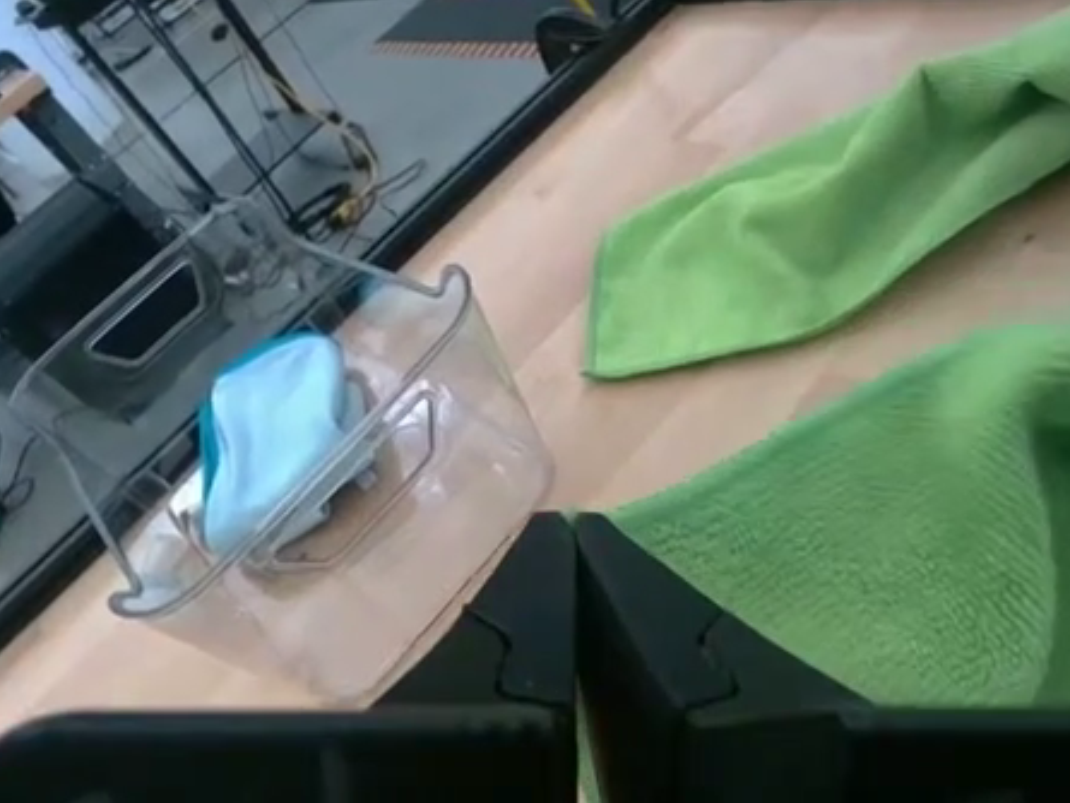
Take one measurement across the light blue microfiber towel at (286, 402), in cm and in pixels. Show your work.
True size ~ 10.4 cm
Edge pixels: (203, 489), (338, 349)
Apparent size = sqrt((338 - 203)**2 + (489 - 349)**2) = 194 px
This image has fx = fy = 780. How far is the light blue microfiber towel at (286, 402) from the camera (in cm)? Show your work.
Distance = focal length * true size / apparent size = 780 * 10.4 / 194 = 41.8 cm
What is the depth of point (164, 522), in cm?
45.5
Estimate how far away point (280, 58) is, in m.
3.700
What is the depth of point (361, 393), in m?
0.431
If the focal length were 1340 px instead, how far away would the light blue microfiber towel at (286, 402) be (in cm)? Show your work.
Distance = focal length * true size / apparent size = 1340 * 10.4 / 194 = 71.8 cm
